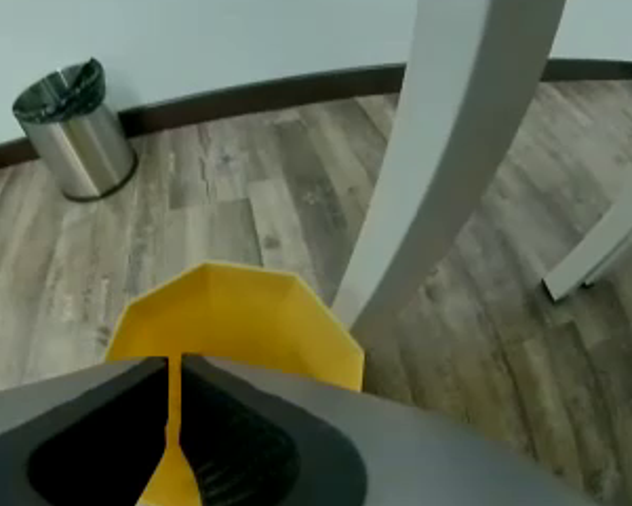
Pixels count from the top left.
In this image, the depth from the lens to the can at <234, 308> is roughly 0.350 m.
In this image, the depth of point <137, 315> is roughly 0.275 m.
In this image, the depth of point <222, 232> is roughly 0.656 m.
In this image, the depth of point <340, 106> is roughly 0.938 m.
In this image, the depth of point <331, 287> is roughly 0.620 m.
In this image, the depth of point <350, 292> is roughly 0.363 m.
